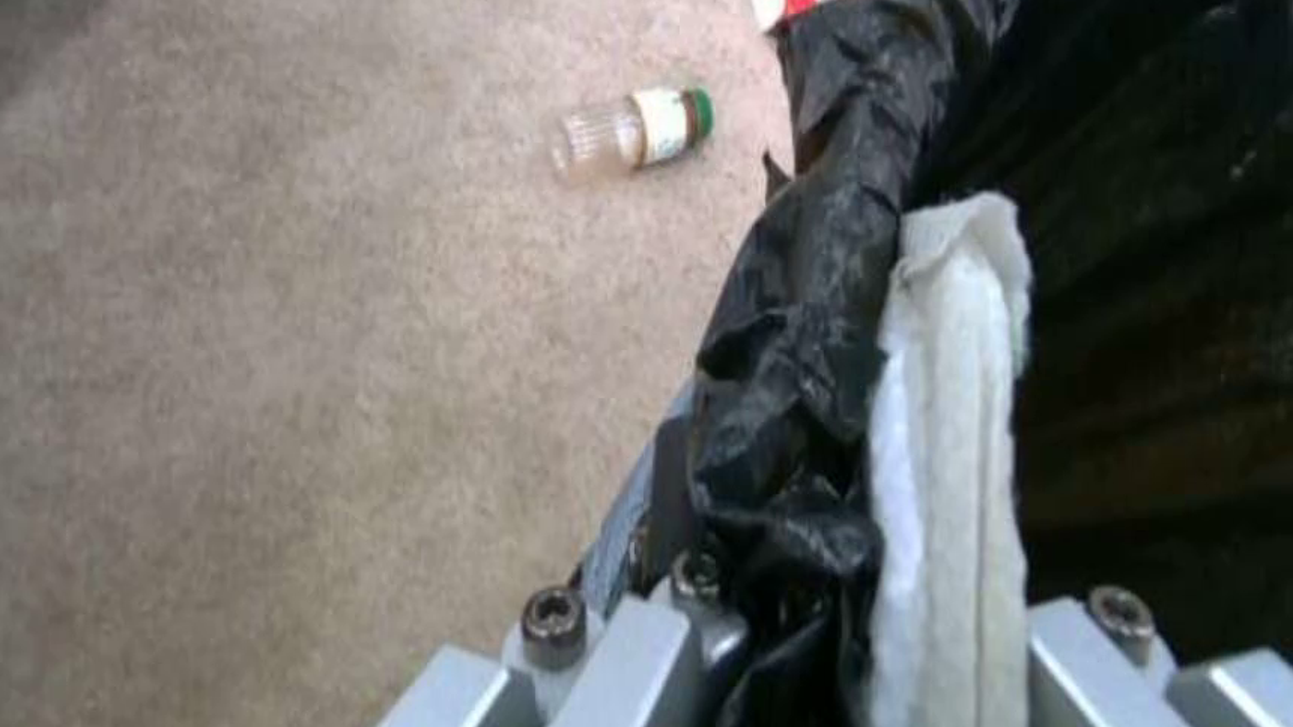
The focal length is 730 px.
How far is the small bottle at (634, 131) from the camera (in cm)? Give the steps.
Real span ≈ 16.3 cm
Edges: (552, 156), (712, 108)
Span in pixels = √((712 - 552)² + (156 - 108)²) = 167 px
Distance = focal length · real span / span in pixels = 730 · 16.3 / 167 = 71.3 cm
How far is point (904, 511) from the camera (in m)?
0.100
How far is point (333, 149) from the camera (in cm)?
63.8
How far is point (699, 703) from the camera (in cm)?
9.4
